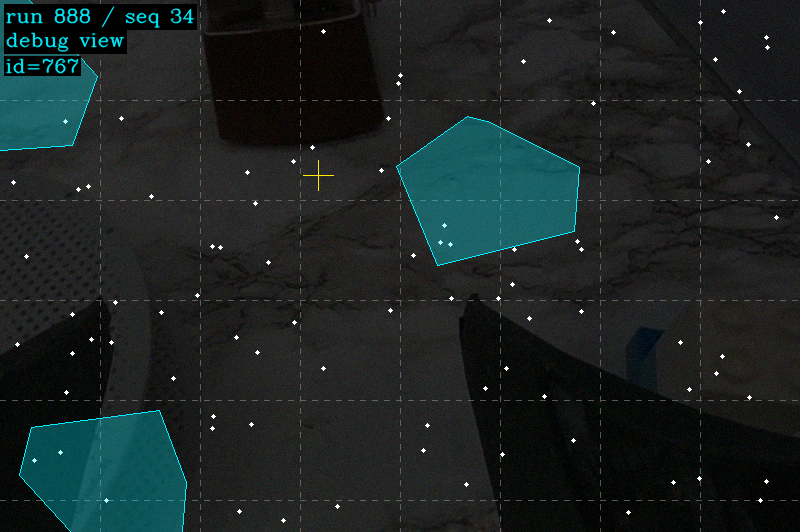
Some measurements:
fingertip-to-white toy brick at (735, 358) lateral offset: 12.9 cm to the right
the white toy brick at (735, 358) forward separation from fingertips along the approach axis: 0.7 cm
